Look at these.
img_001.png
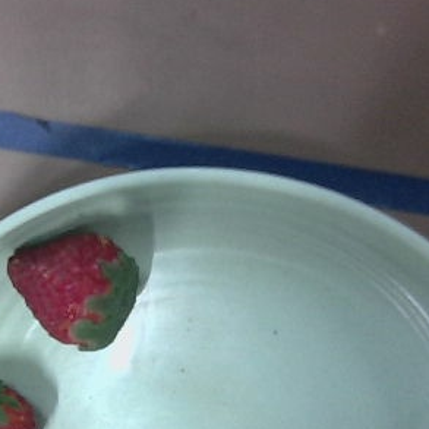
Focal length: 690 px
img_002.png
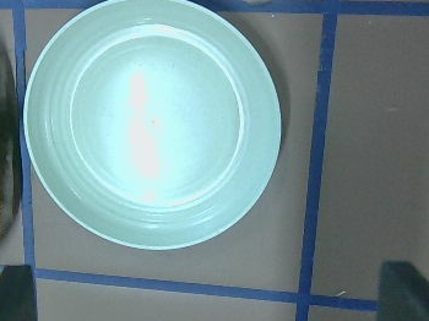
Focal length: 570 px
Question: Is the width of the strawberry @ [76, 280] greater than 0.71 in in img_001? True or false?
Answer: true

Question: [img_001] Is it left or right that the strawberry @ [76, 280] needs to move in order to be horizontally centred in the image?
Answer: right

